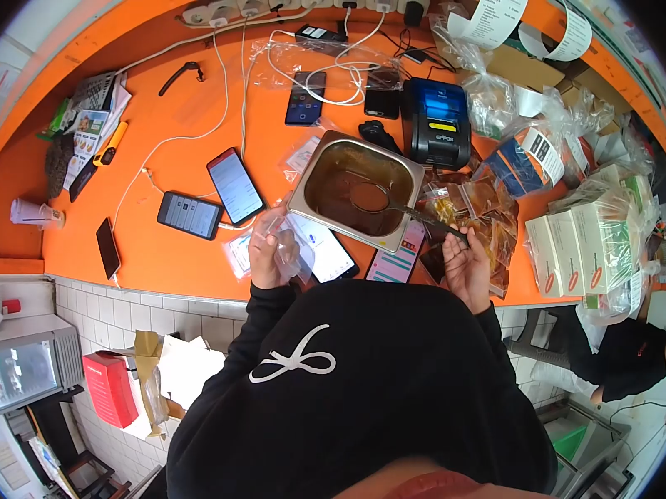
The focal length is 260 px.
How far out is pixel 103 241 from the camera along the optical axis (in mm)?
459

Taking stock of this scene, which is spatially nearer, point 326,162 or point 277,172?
point 326,162

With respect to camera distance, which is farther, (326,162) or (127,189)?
(127,189)

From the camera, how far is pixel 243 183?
465mm

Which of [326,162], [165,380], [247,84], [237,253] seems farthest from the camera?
[165,380]

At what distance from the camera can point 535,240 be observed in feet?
1.378

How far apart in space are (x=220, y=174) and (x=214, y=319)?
1.025m

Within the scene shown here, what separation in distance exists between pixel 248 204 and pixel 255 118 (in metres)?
0.207

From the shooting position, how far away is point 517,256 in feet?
1.462

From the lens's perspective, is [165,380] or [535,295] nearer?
[535,295]

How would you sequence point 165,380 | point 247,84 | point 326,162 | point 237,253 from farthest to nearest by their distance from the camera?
point 165,380, point 247,84, point 237,253, point 326,162

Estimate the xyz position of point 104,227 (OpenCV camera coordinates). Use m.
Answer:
(-0.591, -0.068, 0.466)

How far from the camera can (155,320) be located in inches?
48.30

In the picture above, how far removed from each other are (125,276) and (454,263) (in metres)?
0.672

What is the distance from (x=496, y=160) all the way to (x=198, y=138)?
0.647 m

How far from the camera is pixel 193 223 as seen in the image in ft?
1.515

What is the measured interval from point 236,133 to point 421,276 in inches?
18.74

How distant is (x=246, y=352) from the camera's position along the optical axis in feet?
1.044

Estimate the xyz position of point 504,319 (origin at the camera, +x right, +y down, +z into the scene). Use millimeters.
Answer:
(987, 385, 1185)

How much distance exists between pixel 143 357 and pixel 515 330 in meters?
1.861

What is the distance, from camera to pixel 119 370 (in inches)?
22.62

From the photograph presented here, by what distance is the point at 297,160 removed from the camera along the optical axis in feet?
1.575

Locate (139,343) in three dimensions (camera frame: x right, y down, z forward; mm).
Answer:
(-733, 348, 714)
